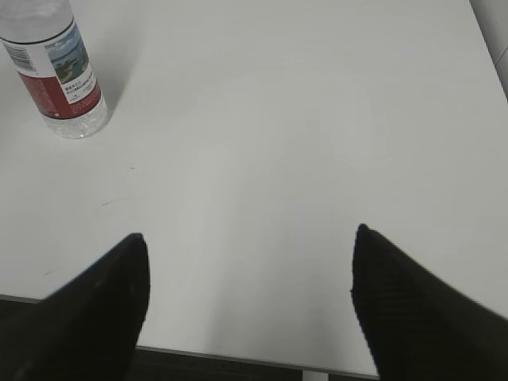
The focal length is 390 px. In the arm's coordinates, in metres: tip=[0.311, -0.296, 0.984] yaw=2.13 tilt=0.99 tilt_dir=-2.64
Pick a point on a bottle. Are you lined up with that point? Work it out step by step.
Bottle: at (59, 75)
Spot straight below the gripper: (224, 357)
Offset right in the image ≈ -0.155 m
Offset up in the image ≈ 0.225 m
Image right, in the arm's axes = (cos(yaw), sin(yaw)) = (cos(2.13), sin(2.13)) = (-0.531, 0.848)
Image up, in the arm's axes = (-sin(yaw), cos(yaw)) = (-0.848, -0.531)
Move = offset right × image right + offset up × image up = -0.155 × (-0.531, 0.848) + 0.225 × (-0.848, -0.531) = (-0.108, -0.251) m
New position = tip + move = (0.311, -0.296) + (-0.108, -0.251) = (0.203, -0.547) m
Length of the move = √((-0.108)² + (-0.251)²) = 0.273 m
Lined up (within 0.02 m)? 0.273 ≥ 0.02, so no
